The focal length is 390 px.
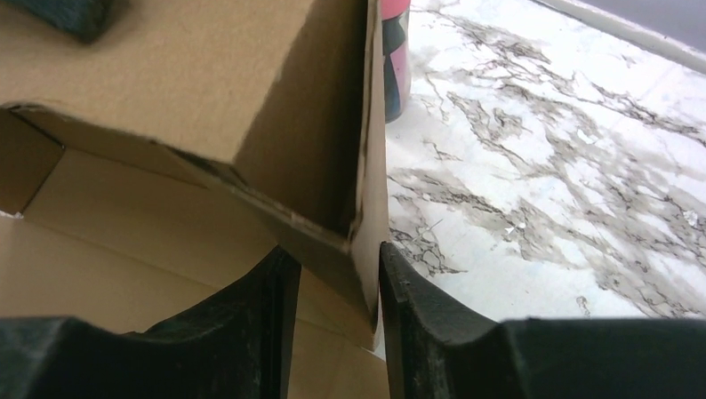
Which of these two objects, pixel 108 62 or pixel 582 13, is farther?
pixel 582 13

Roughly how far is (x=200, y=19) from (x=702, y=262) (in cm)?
30.4

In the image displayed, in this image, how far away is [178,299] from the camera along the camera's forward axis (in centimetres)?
24.2

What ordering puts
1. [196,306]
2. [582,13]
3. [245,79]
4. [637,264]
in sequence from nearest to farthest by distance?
[245,79], [196,306], [637,264], [582,13]

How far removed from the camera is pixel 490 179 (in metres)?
0.281

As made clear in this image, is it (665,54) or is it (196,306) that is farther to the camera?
(665,54)

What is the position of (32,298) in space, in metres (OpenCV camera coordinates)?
(-0.210, 0.065, 0.249)

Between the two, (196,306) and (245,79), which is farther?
(196,306)

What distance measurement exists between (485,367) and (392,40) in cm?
24.6

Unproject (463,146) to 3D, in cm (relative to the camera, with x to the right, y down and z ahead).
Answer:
(8.6, -4.1, 30.0)

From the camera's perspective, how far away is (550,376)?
0.100ft

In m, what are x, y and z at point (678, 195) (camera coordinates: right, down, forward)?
(0.224, -0.003, 0.262)

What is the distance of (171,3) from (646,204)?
0.304m

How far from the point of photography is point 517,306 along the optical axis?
23.0cm

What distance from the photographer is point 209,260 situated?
0.813 ft

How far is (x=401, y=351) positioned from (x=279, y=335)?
0.041 metres

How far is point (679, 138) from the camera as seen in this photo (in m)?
0.289

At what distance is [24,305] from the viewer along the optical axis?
0.247 meters

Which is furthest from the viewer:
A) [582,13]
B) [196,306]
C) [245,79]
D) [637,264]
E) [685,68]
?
[582,13]

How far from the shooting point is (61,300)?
0.246 m

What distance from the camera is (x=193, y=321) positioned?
0.074 metres

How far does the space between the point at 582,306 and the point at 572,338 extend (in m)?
0.234

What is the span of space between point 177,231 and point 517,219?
0.750 ft
